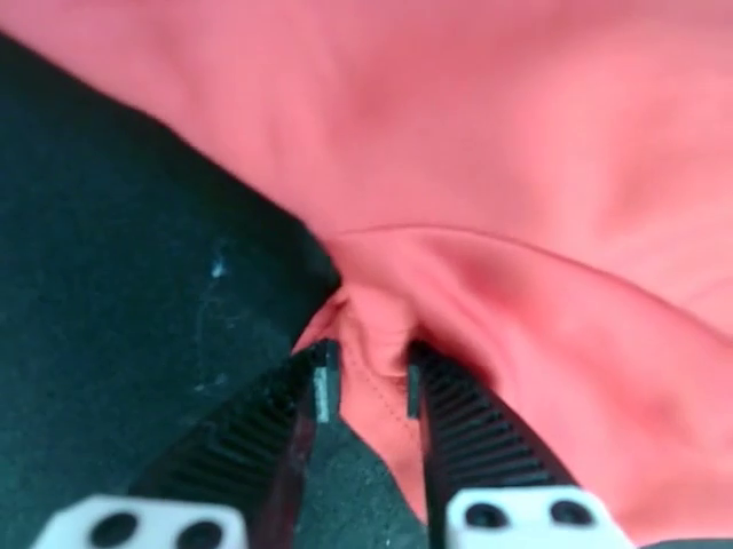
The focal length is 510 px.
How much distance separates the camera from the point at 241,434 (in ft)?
0.305

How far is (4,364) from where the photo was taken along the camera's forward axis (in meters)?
0.129

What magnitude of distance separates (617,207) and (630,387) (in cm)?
4.5

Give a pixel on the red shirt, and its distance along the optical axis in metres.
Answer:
[481,172], 0.105 metres

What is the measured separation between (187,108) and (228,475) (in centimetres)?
6.9

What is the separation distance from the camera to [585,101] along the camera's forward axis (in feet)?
0.323

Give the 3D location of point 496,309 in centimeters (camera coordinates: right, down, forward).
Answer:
(2.6, 0.8, 11.6)

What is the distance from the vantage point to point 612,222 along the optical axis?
10.6cm

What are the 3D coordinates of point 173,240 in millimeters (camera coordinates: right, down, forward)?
(-45, -8, 114)

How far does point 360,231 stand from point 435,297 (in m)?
0.022

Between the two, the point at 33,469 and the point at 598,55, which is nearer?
the point at 598,55

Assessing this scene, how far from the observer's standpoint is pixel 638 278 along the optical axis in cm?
11.1

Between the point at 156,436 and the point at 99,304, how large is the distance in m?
0.041

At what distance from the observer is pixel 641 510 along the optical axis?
136 millimetres

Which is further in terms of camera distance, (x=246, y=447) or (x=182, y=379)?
(x=182, y=379)

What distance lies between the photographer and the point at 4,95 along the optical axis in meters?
0.101

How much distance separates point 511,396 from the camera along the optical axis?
122 mm

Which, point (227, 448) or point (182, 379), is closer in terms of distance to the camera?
point (227, 448)
